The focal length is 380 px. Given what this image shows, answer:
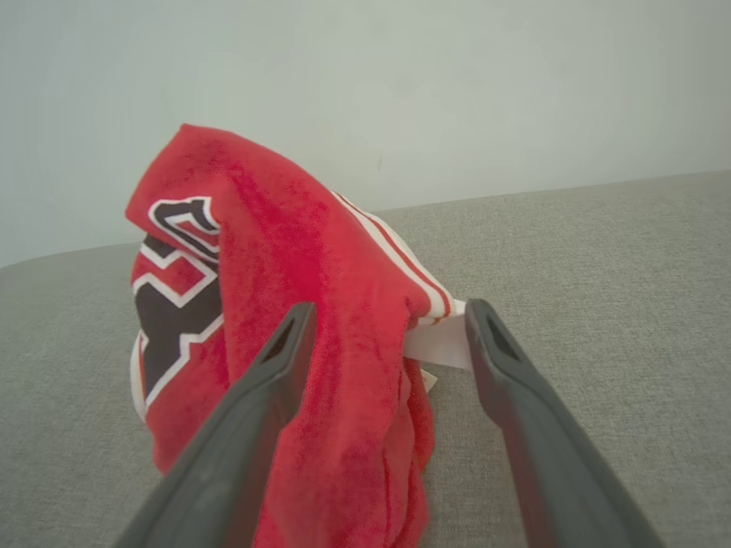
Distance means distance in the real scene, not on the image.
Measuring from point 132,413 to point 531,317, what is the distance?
0.804 ft

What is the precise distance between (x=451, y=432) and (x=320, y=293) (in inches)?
3.72

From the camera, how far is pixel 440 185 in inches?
21.02

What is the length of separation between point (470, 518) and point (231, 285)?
0.128 meters

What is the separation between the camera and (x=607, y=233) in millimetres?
265

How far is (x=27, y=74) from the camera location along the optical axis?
0.565m

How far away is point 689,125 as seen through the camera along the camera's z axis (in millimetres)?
425

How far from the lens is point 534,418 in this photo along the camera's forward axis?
0.068 metres

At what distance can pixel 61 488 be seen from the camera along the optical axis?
7.88 inches

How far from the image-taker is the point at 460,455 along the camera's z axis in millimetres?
158

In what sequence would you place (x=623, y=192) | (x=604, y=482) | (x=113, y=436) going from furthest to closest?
(x=623, y=192)
(x=113, y=436)
(x=604, y=482)

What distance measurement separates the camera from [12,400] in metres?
0.267

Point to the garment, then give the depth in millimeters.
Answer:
(281, 266), 136 millimeters

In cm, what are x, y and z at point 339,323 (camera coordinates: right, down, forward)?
(-0.8, 1.6, 12.0)

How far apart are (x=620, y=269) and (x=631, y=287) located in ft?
0.062

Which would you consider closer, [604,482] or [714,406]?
[604,482]

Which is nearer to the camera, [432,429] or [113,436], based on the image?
[432,429]

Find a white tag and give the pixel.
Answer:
(442, 342)

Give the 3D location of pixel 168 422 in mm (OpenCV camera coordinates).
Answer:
(-72, 54, 139)
